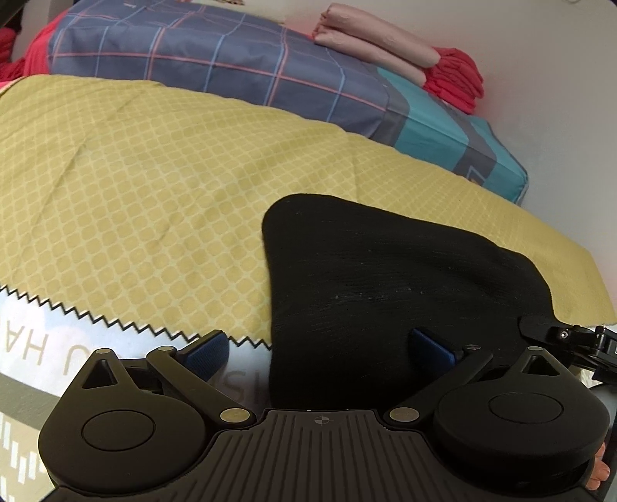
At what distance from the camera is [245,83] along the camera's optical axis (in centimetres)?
57.4

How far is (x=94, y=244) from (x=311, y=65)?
2.236 ft

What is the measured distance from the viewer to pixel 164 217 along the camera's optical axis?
0.17m

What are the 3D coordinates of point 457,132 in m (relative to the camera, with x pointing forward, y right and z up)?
(0.777, 0.436, 0.408)

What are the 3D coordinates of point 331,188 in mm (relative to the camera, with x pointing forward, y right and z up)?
(242, 10, 62)

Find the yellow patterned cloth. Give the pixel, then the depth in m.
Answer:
(154, 193), 0.169 m

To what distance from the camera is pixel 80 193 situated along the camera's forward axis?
14.0 cm

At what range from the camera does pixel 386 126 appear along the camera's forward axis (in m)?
0.71

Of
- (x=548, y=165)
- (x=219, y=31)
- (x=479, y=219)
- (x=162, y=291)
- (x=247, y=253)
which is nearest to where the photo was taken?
(x=162, y=291)

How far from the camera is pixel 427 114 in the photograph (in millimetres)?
738

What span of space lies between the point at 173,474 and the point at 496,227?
412 millimetres

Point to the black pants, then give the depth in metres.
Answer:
(386, 270), 0.164 metres

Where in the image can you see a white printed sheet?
(35,348)

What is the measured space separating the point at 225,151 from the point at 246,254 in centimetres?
9.8

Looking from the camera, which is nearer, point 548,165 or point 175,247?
point 175,247

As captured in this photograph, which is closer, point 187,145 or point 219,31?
point 187,145

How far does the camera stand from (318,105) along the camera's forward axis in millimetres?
645

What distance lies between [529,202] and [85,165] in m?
1.30

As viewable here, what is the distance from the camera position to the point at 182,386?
0.07m

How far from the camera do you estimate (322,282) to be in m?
0.15
